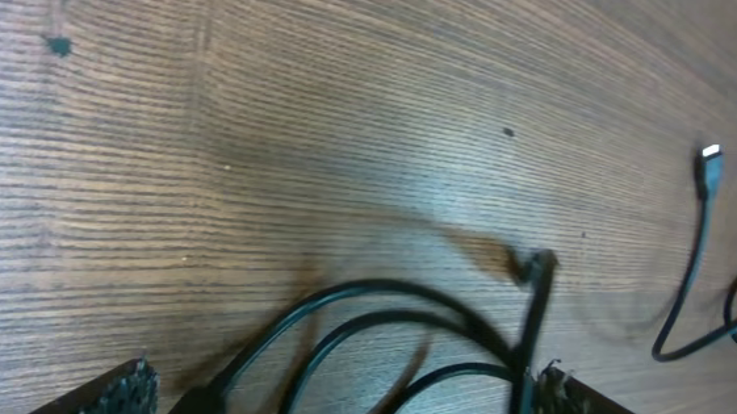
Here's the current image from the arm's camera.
Along the approach direction, how far is the plug seen at (710, 155) past the fingertips?
[A] 14.3 centimeters
[B] 23.9 centimeters
[B]
Must the end effector translate rightward to align with the plug seen at (710, 155)?
[A] Yes
[B] No
[A]
